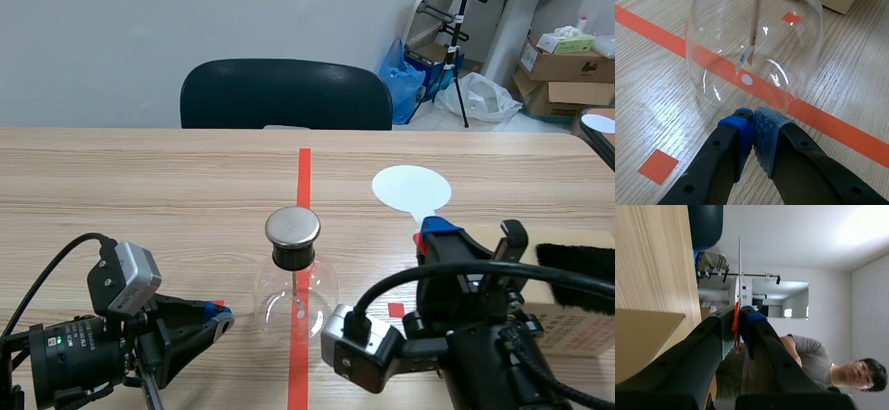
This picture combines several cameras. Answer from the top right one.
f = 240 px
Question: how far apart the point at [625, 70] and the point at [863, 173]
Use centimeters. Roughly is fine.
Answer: ~21 cm

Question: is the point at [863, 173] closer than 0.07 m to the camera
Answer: no

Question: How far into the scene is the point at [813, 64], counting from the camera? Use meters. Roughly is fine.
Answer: ~0.23 m

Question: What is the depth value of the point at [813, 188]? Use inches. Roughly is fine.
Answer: ~4 in

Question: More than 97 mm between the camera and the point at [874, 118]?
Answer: yes

